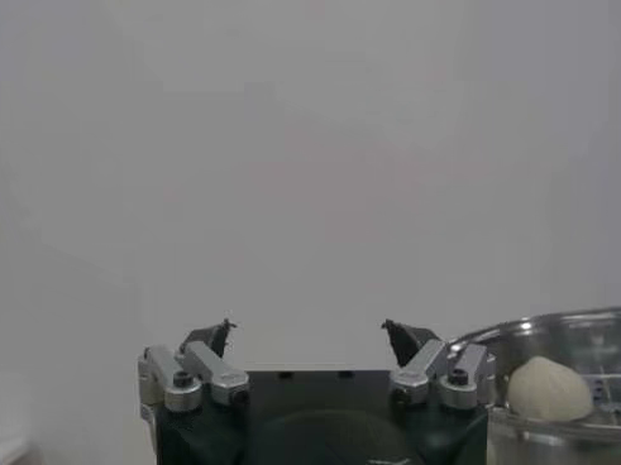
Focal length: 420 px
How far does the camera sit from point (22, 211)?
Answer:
Looks like 641 mm.
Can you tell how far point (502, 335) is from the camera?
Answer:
Maybe 492 mm.
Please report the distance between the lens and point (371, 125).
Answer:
Approximately 669 mm.
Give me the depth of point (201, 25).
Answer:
Roughly 650 mm.
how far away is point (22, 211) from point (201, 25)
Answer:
roughly 415 mm
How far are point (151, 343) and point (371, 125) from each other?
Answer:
My estimate is 497 mm.
